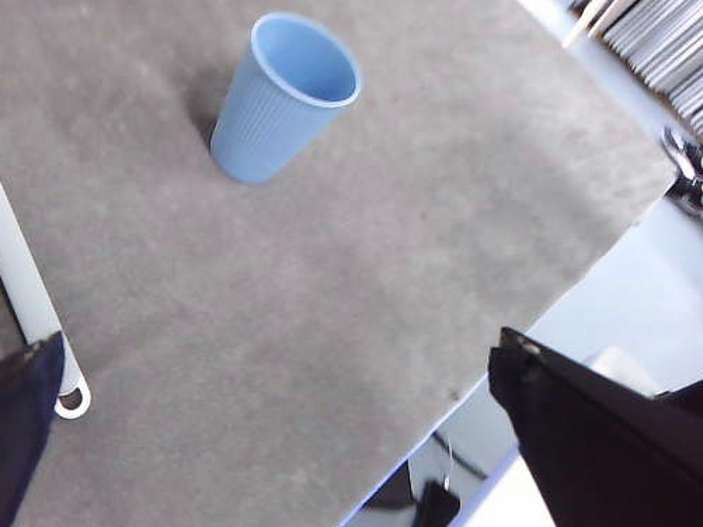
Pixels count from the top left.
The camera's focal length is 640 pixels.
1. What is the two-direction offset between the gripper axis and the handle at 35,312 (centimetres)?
You'd move 12.9 centimetres to the left and 9.0 centimetres down.
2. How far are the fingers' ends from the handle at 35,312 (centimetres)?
Looks like 24.1 centimetres.
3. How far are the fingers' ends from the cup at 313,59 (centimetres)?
Looks like 35.4 centimetres.
